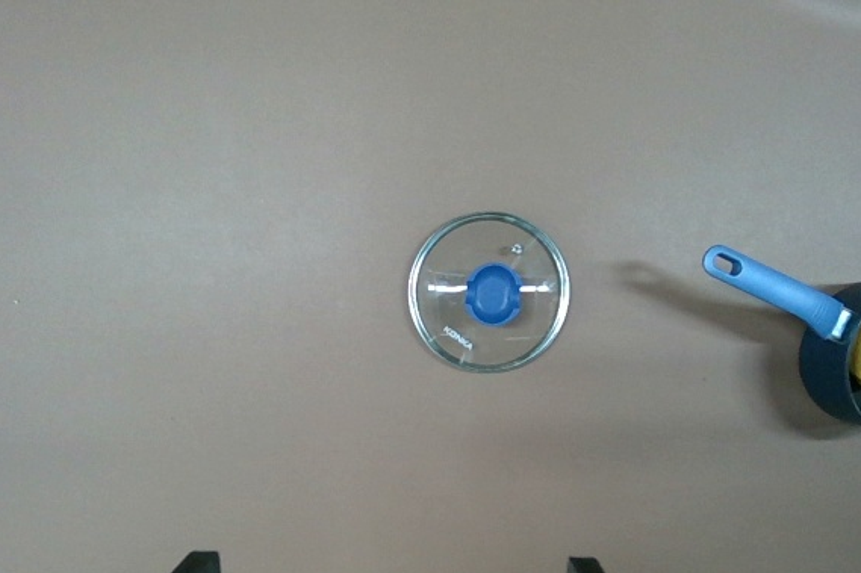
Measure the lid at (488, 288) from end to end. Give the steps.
Real size ≈ 17.2 cm
Edges: (488, 212), (488, 371)
Apparent size = 371 - 212 = 159 px
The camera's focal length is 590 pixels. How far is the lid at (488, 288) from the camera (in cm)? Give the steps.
Distance = focal length × real size / apparent size = 590 × 17.2 / 159 = 63.8 cm
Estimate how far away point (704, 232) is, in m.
0.634
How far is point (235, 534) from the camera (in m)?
0.674
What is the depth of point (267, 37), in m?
0.602
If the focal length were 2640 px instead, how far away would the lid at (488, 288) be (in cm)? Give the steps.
Distance = focal length × real size / apparent size = 2640 × 17.2 / 159 = 285.6 cm
